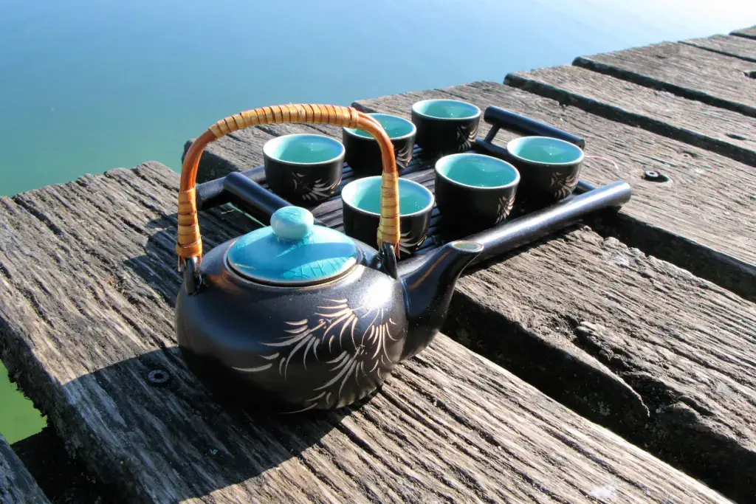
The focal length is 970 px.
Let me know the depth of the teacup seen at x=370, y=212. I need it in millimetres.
754 mm.

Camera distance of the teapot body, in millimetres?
574 mm.

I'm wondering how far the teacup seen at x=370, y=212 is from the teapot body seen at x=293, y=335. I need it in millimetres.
202 mm.

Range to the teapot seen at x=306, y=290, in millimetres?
584 mm.

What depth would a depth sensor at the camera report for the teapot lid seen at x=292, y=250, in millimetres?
596 mm.

